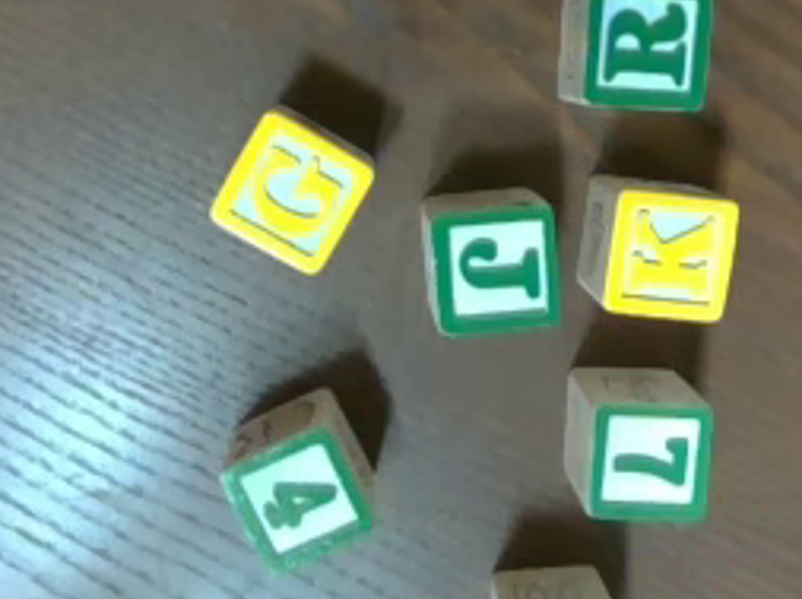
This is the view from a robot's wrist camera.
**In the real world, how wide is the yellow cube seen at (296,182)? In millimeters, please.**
29

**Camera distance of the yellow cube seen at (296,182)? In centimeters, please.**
24.5

